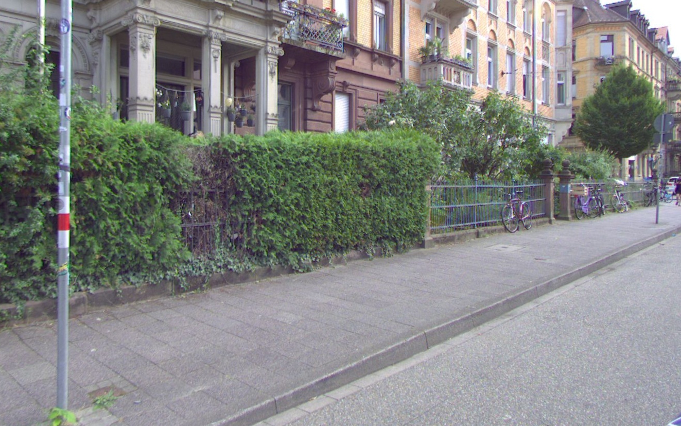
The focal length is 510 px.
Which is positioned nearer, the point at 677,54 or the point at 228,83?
the point at 228,83

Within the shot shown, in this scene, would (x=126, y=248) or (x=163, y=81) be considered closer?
(x=126, y=248)

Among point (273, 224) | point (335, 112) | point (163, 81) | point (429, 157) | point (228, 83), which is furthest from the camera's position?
point (335, 112)

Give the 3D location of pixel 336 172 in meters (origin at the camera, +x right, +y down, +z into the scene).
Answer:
(-0.07, -0.60, 7.99)

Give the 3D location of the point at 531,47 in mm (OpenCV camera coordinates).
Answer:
(11298, -9559, 31596)

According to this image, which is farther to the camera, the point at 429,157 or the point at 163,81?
the point at 163,81

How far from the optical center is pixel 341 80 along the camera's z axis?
17609 millimetres

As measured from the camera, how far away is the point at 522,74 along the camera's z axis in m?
30.3

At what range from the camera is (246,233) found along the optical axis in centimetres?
677

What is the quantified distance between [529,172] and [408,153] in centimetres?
1096

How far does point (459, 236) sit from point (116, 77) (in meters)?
8.39

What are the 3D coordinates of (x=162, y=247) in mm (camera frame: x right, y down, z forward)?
(-2029, 390, 5680)

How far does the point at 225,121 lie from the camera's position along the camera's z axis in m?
13.3

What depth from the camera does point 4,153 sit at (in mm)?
4218

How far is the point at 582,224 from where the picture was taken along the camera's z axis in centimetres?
1544

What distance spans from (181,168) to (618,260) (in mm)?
8681

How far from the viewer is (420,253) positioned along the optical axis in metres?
9.51

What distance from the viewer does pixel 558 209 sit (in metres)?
18.4

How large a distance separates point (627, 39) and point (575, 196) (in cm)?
4016

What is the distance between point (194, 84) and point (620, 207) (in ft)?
58.0

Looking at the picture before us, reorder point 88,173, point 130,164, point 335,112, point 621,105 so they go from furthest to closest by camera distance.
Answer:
point 621,105 > point 335,112 > point 130,164 > point 88,173

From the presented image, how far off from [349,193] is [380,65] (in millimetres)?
12309

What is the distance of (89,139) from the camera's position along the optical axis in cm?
489
